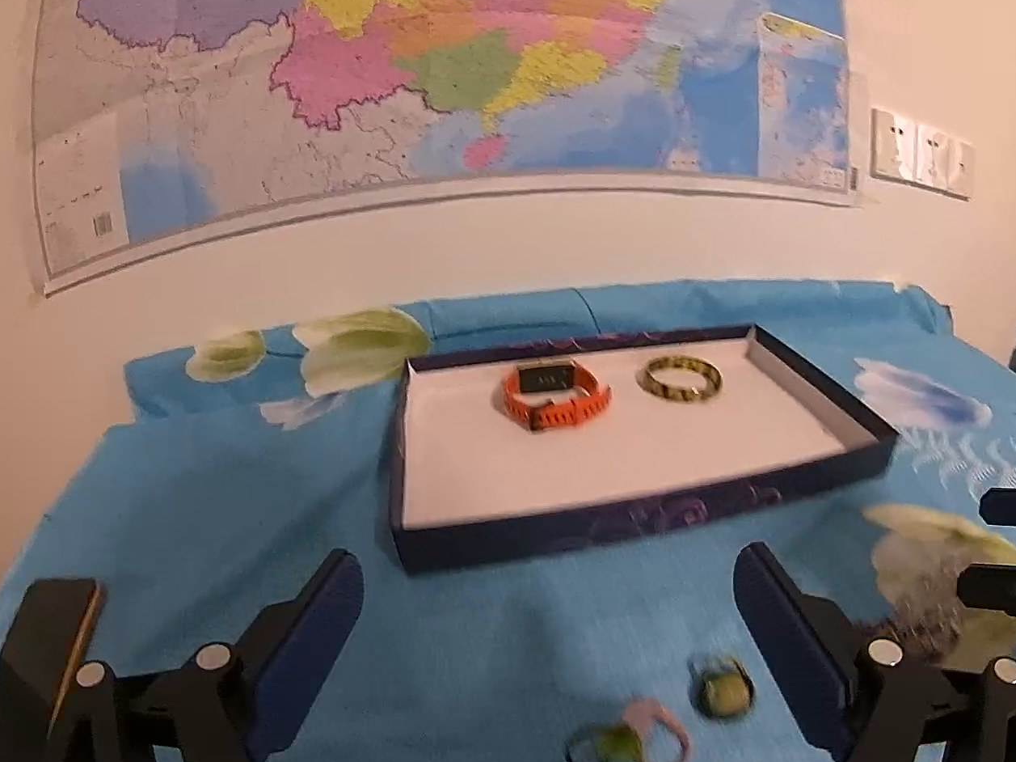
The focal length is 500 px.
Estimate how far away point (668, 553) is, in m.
0.23
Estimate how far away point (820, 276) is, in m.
0.51
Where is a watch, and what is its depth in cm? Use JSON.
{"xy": [545, 415], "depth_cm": 31.7}
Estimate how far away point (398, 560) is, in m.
0.23
